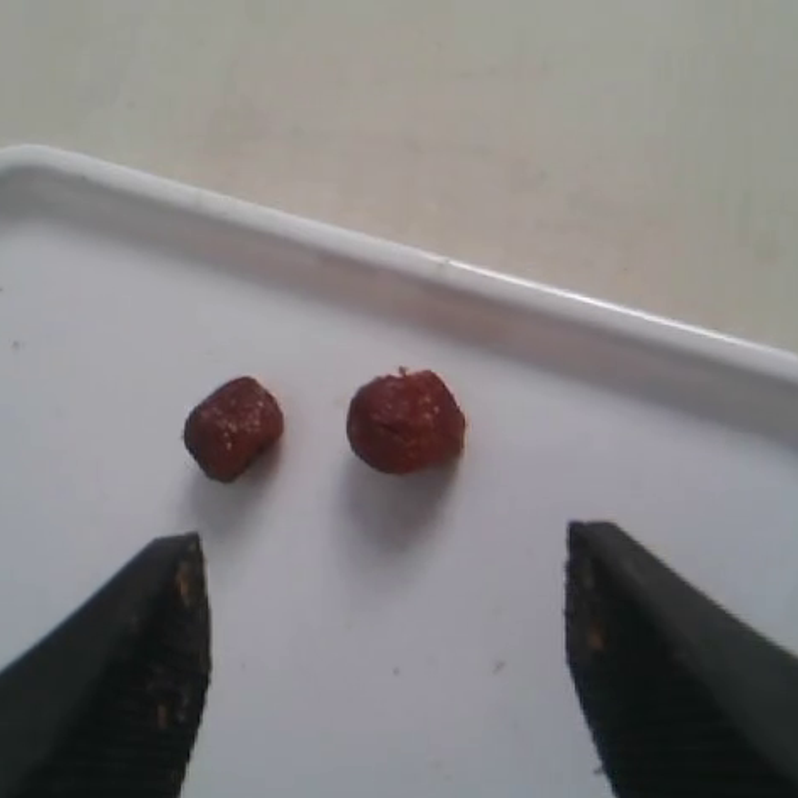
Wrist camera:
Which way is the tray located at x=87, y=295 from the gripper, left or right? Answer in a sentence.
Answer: Relative to the end effector, the tray located at x=87, y=295 falls on the left.
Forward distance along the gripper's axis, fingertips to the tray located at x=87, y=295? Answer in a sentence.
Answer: To be level with the tray located at x=87, y=295, the gripper must still advance 12.6 centimeters.
